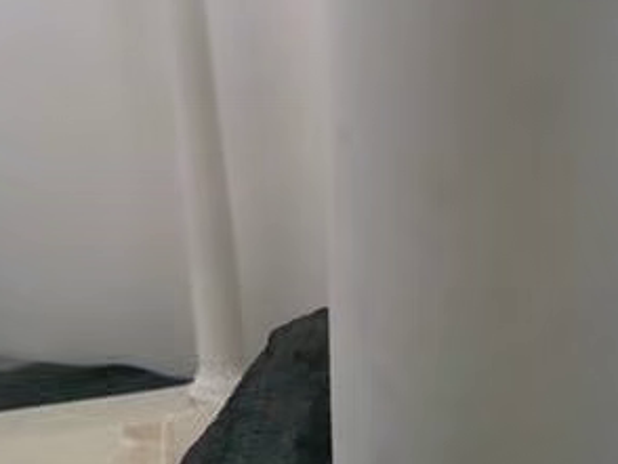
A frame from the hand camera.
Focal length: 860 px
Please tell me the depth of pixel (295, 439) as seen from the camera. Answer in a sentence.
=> The camera is separated from pixel (295, 439) by 0.067m.
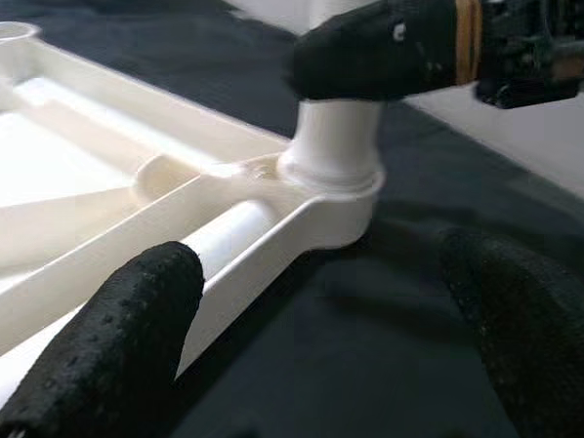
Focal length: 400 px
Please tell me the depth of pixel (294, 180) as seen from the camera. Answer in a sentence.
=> The camera is separated from pixel (294, 180) by 0.217m.
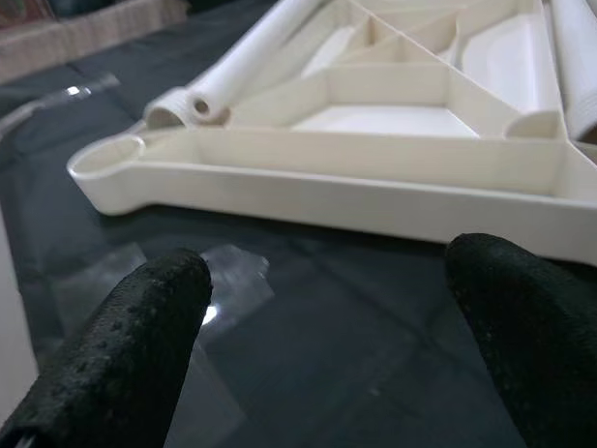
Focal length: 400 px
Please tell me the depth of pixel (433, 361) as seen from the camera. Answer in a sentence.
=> The camera is separated from pixel (433, 361) by 0.152m.
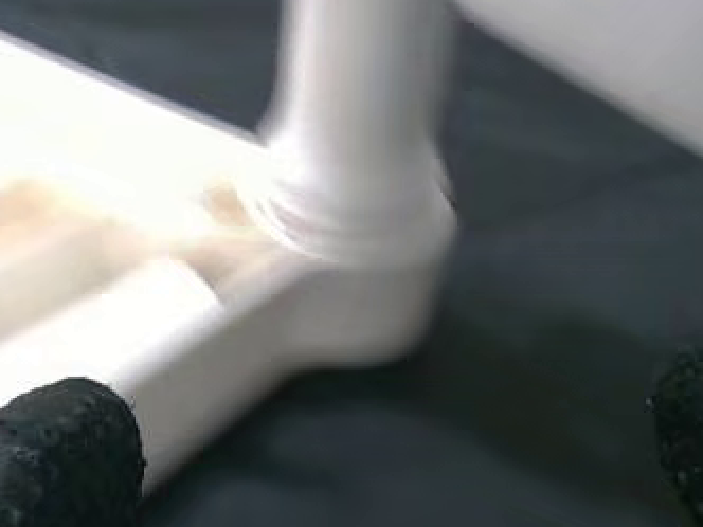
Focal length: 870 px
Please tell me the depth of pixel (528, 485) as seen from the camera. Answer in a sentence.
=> The camera is separated from pixel (528, 485) by 0.220m.
